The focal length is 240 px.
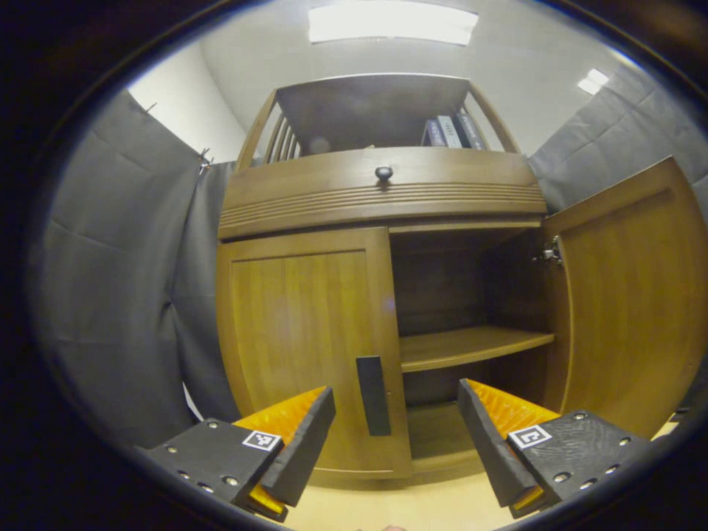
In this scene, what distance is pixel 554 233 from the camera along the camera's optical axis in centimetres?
26.3

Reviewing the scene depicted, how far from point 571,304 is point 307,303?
0.38 meters

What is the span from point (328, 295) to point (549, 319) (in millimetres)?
361

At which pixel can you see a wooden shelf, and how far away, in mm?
(470, 345), 337 mm

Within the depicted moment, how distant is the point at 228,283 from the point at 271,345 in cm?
11.9

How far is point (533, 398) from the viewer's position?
301mm

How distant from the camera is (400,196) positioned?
325 millimetres

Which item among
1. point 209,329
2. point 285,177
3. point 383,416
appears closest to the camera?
point 383,416

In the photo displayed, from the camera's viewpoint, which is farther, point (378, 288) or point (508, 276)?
point (508, 276)

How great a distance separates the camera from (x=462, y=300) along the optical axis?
596 mm

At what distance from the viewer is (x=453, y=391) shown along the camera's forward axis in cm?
55.3

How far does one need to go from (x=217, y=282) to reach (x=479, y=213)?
411mm

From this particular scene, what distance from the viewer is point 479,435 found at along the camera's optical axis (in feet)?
0.24

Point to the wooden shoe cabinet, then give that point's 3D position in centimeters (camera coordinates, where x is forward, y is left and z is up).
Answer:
[382, 195], at (32.8, -3.9, 11.5)

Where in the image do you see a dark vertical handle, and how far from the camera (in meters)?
(372,394), 0.263 meters

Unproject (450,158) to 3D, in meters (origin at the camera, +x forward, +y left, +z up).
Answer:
(0.333, -0.154, 0.205)

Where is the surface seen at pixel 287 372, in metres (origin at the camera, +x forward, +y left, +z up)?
(0.290, 0.099, -0.167)

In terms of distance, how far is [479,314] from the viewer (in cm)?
58.7

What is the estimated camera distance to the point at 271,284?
1.020ft

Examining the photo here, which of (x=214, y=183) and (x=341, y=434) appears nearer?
(x=341, y=434)
